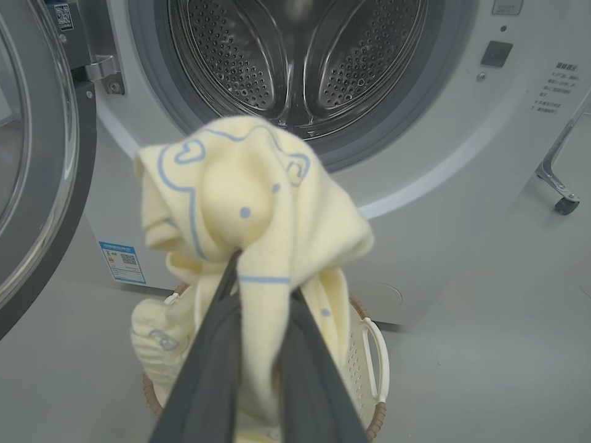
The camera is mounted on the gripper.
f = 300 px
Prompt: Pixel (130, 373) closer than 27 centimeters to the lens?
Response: no

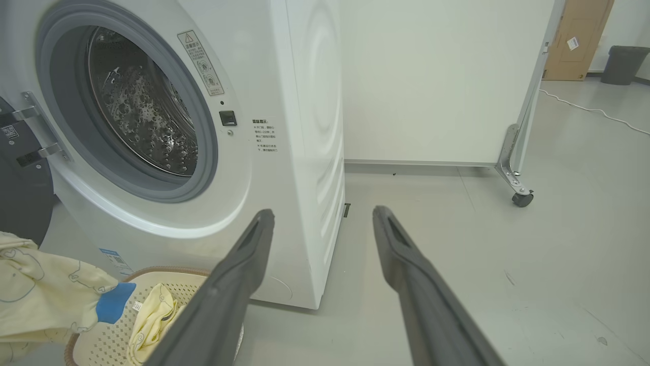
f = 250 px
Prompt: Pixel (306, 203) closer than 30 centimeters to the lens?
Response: no

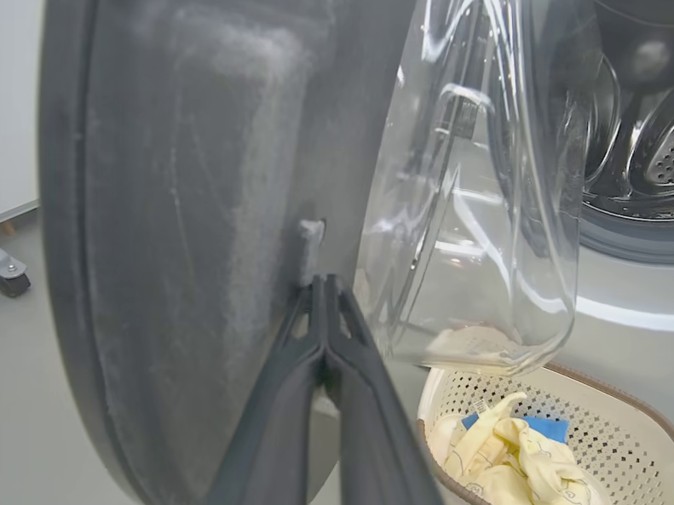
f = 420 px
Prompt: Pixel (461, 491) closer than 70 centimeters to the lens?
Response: yes

